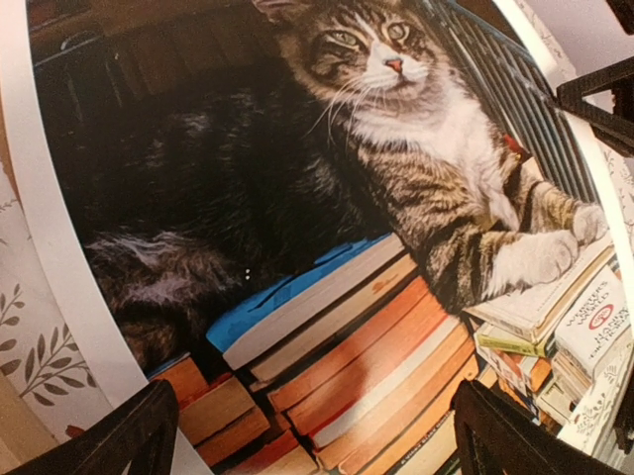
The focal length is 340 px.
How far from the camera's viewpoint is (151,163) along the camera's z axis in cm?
11.0

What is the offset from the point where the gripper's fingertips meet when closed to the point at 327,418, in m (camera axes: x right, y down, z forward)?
(0.005, 0.017, 0.019)

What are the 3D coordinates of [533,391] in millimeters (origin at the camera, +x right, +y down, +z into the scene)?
(124, 90, 148)

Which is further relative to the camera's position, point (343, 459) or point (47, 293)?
point (343, 459)

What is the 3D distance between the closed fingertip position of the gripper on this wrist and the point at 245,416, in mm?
29

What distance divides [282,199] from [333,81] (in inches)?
2.40

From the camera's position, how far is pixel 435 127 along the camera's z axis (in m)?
0.15

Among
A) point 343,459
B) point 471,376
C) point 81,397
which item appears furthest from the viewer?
point 471,376

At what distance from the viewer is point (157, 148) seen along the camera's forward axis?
112mm

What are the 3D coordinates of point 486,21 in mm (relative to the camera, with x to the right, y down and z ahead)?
(115, -141, 174)

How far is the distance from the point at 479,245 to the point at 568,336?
95 millimetres

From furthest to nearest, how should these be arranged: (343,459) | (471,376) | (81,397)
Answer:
(471,376) > (343,459) > (81,397)

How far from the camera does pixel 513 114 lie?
171 mm

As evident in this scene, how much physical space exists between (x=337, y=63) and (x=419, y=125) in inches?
1.92

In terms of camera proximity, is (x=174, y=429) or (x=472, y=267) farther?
(x=472, y=267)

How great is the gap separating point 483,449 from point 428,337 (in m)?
0.06

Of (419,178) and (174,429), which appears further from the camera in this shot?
(419,178)

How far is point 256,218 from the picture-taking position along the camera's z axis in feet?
0.39

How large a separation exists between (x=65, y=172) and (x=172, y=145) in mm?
43

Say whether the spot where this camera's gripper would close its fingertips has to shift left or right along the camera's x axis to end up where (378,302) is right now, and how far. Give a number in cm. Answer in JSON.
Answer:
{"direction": "right", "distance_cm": 2.5}

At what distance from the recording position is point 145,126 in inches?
4.40

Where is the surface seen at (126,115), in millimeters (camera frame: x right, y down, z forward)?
(-72, -45, 110)

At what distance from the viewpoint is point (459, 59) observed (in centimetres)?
16.8

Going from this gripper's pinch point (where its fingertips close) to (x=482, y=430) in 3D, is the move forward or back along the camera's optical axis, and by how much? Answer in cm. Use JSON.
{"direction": "back", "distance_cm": 2.0}

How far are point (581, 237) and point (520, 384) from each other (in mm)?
102

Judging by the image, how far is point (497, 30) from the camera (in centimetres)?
17.4

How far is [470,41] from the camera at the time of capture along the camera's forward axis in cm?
16.7
